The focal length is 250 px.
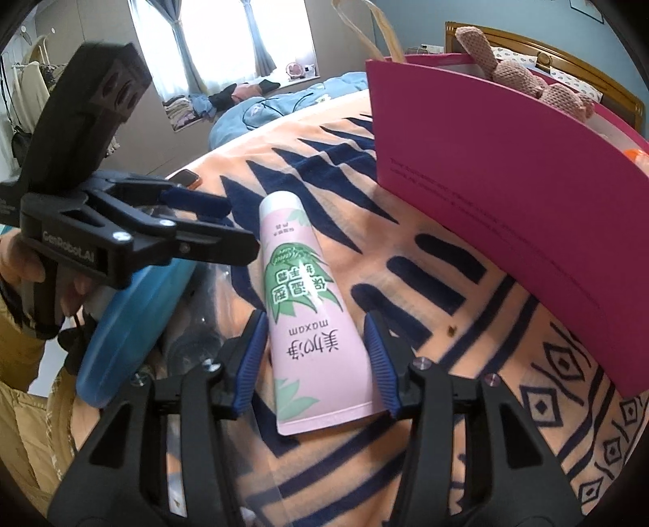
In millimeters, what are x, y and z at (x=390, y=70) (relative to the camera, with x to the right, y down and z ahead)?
(46, -111, 116)

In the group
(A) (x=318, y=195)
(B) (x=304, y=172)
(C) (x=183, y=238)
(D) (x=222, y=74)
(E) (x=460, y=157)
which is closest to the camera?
(C) (x=183, y=238)

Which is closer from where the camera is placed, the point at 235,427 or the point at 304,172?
the point at 235,427

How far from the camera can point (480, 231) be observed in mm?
131

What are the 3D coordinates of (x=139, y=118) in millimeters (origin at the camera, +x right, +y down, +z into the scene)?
(-1366, -1060, 1371)

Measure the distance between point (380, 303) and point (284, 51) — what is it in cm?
261.2

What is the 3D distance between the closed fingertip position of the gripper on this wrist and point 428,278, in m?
0.071

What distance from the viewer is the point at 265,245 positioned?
146 millimetres

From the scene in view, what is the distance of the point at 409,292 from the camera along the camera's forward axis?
5.30 inches

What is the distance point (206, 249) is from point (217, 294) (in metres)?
0.063

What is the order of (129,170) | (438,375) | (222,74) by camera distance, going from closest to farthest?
(438,375) < (129,170) < (222,74)

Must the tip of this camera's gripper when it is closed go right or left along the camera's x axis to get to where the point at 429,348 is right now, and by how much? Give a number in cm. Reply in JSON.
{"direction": "right", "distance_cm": 5.8}

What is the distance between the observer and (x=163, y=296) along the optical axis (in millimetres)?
127

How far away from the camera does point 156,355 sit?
0.134 m

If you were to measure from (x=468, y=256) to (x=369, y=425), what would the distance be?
0.386 ft

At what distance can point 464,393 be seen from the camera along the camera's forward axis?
0.202 feet

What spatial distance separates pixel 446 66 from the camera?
0.525 ft

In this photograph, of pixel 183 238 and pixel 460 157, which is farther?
pixel 460 157

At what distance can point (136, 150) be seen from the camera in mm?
1509

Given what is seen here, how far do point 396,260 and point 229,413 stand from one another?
0.126 m

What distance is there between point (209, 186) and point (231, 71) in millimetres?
2293

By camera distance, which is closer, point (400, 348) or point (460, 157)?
point (400, 348)

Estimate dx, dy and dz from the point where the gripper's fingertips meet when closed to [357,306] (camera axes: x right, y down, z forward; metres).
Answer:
(0.023, -0.007, 0.007)

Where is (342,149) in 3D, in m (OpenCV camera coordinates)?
(0.030, -0.112, 0.249)

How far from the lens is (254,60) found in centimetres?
178.4

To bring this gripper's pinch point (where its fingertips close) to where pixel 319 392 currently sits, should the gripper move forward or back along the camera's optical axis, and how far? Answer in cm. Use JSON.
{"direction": "back", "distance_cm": 3.5}

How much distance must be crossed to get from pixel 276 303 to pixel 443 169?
125 mm
